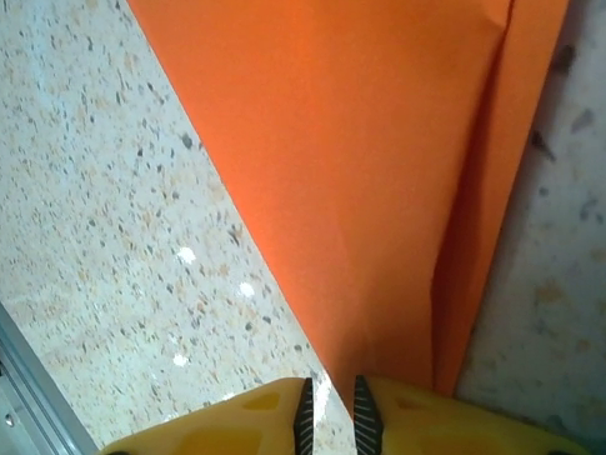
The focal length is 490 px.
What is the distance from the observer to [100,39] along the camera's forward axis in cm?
12.7

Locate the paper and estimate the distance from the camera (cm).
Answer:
(354, 104), 7.3 cm

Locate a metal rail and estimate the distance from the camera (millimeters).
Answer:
(31, 393), 315 millimeters

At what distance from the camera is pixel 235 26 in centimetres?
8.7

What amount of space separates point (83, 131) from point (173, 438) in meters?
0.11

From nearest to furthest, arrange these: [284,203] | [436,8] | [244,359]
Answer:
[436,8]
[284,203]
[244,359]

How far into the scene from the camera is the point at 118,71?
12.5 cm

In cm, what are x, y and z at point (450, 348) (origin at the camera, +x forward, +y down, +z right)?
(7.5, 1.9, 2.3)

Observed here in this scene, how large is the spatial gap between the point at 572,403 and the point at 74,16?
0.14 meters

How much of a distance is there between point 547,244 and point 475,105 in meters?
0.02

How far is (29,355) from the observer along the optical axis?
29.4 cm

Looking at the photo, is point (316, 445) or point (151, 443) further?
point (316, 445)

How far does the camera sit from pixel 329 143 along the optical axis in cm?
7.9

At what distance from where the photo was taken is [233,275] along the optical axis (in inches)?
4.52

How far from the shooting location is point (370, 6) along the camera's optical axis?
0.216 ft

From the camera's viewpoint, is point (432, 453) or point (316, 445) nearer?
point (432, 453)

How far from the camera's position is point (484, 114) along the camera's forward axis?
6.1 centimetres

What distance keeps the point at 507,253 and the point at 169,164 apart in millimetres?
84

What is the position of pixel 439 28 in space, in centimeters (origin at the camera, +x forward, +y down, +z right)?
(6.0, -2.5, 1.7)
